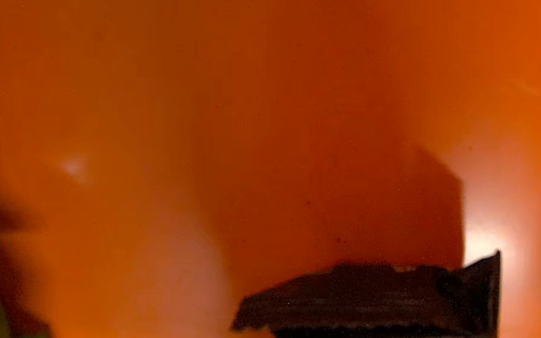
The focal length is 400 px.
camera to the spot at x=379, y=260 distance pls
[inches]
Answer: 3.3 in
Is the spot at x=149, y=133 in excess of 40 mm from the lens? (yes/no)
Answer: yes
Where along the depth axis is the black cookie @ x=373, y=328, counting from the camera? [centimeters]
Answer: 6.6 cm
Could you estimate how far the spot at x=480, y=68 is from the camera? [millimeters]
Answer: 66 mm
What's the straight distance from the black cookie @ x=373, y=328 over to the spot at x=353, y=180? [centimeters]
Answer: 2.6 cm
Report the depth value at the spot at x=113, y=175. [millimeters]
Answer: 85 mm
